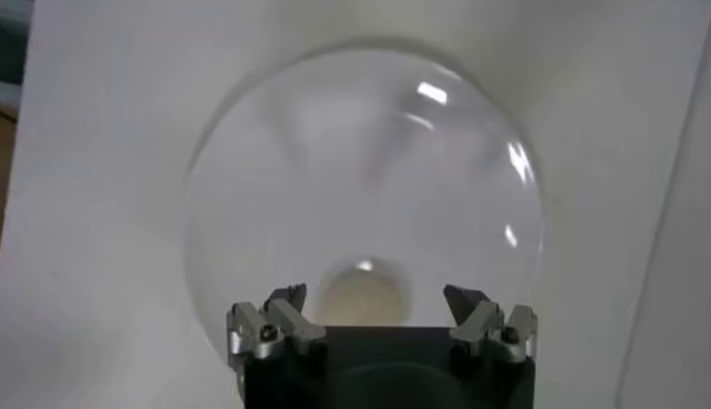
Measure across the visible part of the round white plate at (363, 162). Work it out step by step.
Real size ≈ 31.4 cm
Opposite edges: (188, 216), (531, 169)
Size in pixels = √((531 − 188)² + (216 − 169)²) = 346 px
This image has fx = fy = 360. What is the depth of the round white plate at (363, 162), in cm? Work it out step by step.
Depth = focal length × real size ÷ size in pixels = 360 × 31.4 ÷ 346 = 32.7 cm
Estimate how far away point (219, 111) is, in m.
0.310
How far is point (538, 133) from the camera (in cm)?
35.2
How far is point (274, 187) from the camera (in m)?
0.317
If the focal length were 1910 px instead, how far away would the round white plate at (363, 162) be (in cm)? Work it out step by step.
Depth = focal length × real size ÷ size in pixels = 1910 × 31.4 ÷ 346 = 173.3 cm
